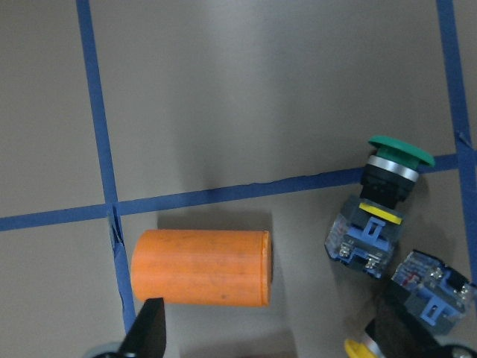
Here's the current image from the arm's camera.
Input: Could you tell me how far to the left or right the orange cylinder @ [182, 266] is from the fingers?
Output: left 5 cm
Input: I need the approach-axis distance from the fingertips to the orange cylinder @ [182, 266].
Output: 4 cm
